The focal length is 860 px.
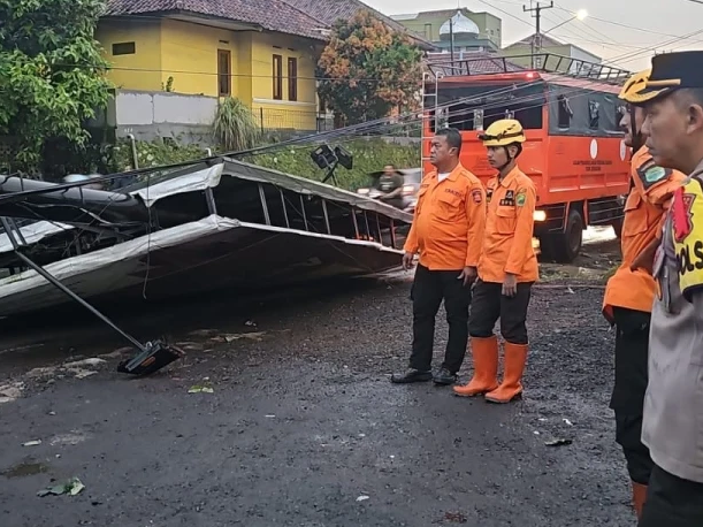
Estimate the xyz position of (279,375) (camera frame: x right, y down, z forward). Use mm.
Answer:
(-573, 874, 6723)

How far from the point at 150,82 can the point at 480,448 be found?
18.8 metres

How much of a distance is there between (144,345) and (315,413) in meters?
1.98

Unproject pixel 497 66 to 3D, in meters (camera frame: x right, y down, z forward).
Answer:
(2.72, -3.70, 16.08)

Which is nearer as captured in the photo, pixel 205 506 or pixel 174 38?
pixel 205 506

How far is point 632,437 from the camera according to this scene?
3.56m

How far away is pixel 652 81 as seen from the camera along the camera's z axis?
2.29 metres

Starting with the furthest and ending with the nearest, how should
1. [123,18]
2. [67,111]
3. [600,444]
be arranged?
1. [123,18]
2. [67,111]
3. [600,444]

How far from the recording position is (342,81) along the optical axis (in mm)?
25209

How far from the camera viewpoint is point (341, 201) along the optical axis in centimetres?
961

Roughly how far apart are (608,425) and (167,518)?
287 centimetres

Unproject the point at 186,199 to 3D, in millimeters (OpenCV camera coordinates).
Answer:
(-1648, -639, 8448)

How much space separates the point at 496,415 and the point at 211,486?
2.05 meters

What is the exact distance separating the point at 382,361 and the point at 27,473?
10.8 feet

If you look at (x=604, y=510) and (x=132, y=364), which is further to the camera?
(x=132, y=364)

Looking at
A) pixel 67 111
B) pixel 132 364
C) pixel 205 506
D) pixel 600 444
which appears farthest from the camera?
pixel 67 111

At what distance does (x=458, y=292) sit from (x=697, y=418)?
4.15 m

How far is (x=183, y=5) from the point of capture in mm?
21652

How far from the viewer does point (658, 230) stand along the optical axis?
3.51m

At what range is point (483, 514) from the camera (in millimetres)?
4086

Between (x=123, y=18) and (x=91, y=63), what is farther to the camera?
(x=123, y=18)

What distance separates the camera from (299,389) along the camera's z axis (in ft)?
20.7

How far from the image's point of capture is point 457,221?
618 cm
